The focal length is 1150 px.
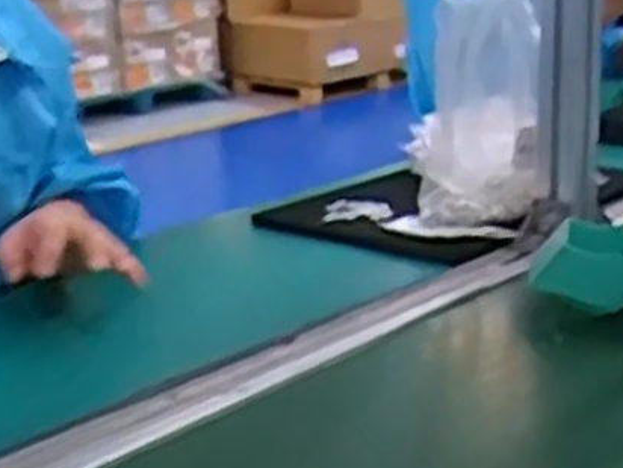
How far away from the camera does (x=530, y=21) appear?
40.47 inches

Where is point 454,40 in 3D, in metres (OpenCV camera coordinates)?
(0.130, -0.175, 1.038)

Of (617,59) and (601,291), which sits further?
(617,59)

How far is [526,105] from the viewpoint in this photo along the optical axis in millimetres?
1049

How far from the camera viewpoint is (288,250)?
1.107 metres

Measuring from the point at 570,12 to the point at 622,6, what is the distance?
759 millimetres

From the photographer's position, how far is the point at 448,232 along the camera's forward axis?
3.368ft

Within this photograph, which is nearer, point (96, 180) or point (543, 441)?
point (543, 441)

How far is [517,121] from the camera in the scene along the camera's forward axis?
1.055 metres

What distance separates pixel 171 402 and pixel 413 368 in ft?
0.656

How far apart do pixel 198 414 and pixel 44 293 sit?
11.30 inches

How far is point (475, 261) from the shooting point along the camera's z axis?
104.5 cm

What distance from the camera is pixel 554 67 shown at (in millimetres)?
1027

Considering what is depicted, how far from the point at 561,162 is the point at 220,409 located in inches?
17.79

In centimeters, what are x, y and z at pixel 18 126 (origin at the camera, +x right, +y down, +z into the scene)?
(-24.2, -8.9, 98.6)

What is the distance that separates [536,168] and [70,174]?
422mm

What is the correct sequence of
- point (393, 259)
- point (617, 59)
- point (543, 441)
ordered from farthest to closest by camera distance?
point (617, 59) > point (393, 259) > point (543, 441)

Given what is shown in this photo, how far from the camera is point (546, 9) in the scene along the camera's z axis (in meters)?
1.019

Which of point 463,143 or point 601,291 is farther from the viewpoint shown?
point 463,143

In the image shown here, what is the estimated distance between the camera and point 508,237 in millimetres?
1020

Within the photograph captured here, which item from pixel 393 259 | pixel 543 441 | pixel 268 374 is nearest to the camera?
pixel 268 374

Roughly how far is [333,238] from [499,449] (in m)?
0.298

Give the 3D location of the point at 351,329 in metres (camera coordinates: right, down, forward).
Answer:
(0.029, 0.070, 0.839)
